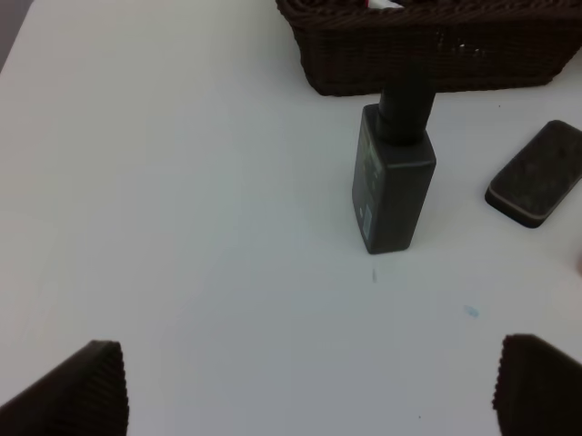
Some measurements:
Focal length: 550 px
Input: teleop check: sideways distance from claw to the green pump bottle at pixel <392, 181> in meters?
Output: 0.06 right
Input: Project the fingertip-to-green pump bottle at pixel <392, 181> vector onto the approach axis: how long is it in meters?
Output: 0.22
